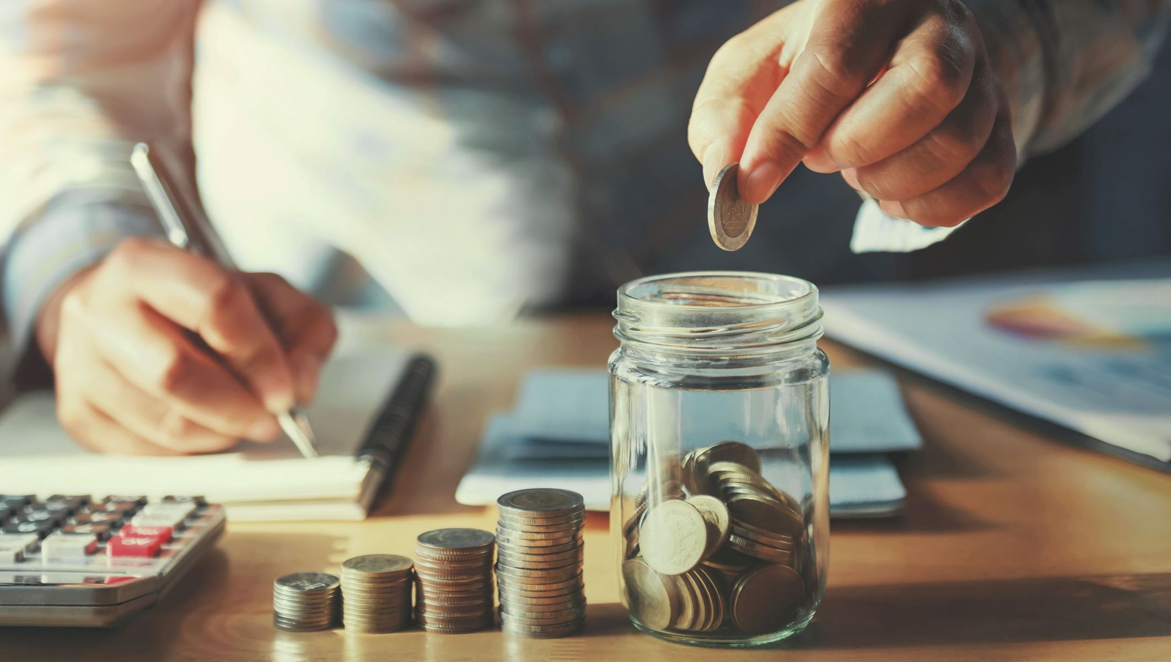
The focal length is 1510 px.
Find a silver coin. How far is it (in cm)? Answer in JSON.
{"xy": [541, 549], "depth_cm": 43.0}
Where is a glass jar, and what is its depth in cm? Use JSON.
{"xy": [721, 455], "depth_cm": 43.0}
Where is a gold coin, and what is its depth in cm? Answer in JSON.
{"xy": [730, 211], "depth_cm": 45.0}
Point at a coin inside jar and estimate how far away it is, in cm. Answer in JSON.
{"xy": [673, 537], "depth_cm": 41.7}
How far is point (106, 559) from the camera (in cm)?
45.3
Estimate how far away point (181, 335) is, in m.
0.584
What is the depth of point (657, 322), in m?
0.430
